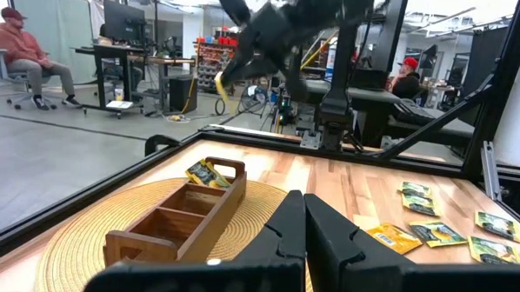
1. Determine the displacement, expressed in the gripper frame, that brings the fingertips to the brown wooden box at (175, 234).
0.148 metres left / 0.165 metres down / 0.210 metres forward.
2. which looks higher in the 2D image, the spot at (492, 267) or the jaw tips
The jaw tips.
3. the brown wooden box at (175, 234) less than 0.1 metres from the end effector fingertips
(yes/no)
No.
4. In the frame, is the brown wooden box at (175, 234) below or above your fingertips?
Below.
